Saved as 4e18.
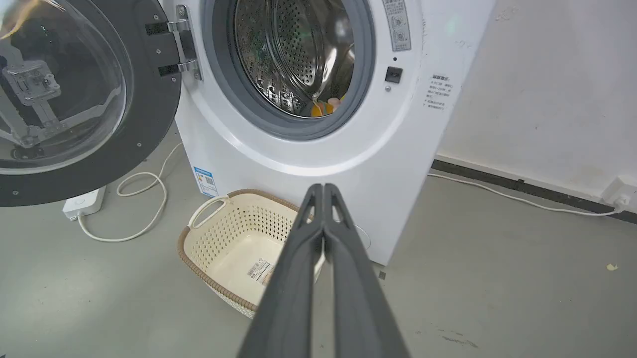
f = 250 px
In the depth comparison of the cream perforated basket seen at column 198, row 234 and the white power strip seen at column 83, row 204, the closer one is the cream perforated basket.
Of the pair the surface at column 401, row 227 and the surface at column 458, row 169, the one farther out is the surface at column 458, row 169.
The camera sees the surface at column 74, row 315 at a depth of 0.52 m.
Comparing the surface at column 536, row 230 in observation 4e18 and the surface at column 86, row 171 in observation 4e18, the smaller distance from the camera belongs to the surface at column 86, row 171 in observation 4e18.
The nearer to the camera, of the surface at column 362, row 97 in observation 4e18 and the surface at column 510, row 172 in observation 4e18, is the surface at column 362, row 97 in observation 4e18.
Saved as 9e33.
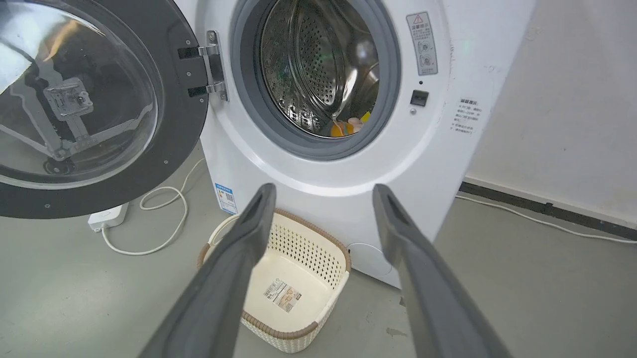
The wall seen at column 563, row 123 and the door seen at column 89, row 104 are 1.14 m apart.
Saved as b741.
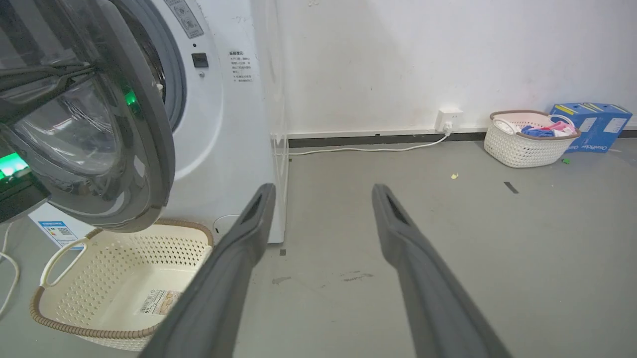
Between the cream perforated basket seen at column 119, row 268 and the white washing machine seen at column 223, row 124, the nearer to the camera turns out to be the white washing machine.
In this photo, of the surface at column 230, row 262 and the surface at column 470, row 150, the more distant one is the surface at column 470, row 150.
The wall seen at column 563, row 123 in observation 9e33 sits 0.70 m from the camera.
